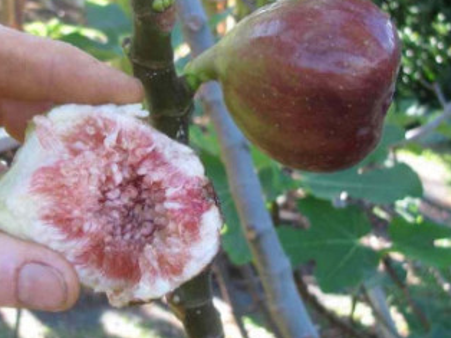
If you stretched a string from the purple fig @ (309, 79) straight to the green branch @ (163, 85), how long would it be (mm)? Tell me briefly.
distance from the purple fig @ (309, 79) to the green branch @ (163, 85) is roughly 51 mm
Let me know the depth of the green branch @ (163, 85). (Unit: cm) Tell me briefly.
Looking through the camera, the green branch @ (163, 85) is about 37.4 cm away.
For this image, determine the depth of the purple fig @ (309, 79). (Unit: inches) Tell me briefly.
Seen from the camera, the purple fig @ (309, 79) lies at a depth of 13.8 in.
